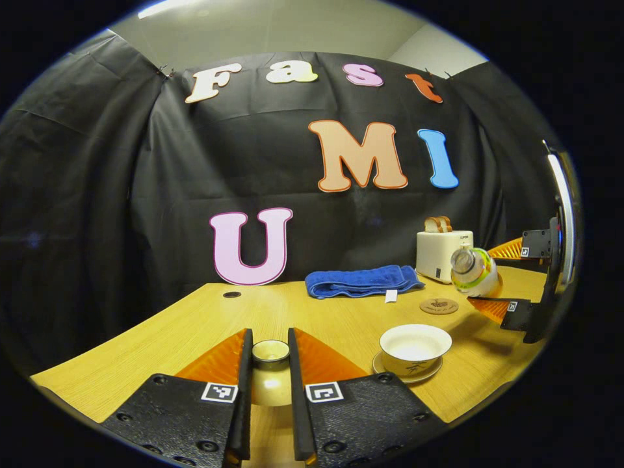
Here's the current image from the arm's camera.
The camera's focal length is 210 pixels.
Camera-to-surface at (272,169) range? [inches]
27.4 inches
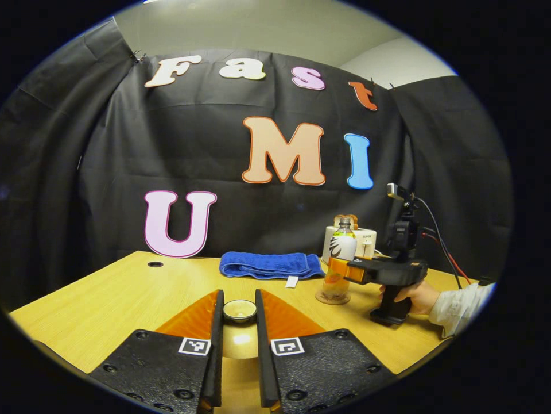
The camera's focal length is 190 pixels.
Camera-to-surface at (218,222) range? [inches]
26.8 inches
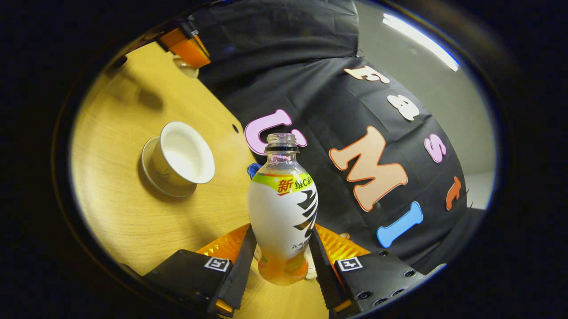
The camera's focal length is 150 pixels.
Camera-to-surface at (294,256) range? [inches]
4.2 inches
